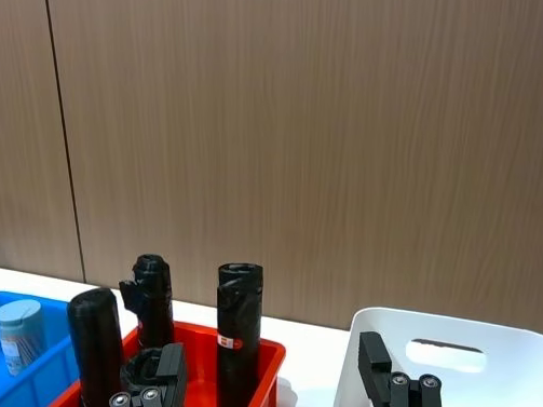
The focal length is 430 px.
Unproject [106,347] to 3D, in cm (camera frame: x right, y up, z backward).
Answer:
(-14.2, -12.4, -35.8)

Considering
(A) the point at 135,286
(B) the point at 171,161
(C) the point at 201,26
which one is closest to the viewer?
(A) the point at 135,286

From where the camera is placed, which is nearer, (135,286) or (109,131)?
(135,286)

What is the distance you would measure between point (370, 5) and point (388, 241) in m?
0.288

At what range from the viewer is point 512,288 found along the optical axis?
0.534 metres

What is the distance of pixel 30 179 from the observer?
699mm

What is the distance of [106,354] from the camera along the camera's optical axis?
35.9 cm

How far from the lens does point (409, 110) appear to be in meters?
0.514

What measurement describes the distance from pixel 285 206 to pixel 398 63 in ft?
0.754

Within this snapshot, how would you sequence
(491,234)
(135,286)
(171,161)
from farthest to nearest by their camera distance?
(171,161)
(491,234)
(135,286)

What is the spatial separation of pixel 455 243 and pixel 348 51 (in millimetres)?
273

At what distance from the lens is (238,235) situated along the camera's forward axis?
0.624 metres

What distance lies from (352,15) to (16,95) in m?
0.521

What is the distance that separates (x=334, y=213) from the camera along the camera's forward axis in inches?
22.60

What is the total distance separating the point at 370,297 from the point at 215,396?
0.252m

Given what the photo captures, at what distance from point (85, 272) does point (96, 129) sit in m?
0.254

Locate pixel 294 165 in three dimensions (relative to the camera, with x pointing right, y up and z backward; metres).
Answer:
(0.030, 0.050, -0.572)

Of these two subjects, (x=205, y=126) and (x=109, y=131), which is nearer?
(x=205, y=126)

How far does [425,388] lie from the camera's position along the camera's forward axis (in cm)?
13.3

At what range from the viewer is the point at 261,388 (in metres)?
0.392

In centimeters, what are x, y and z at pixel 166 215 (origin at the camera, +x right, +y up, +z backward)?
(-16.1, -1.8, -64.9)

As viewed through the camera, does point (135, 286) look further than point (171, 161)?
No

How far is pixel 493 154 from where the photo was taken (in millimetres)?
499
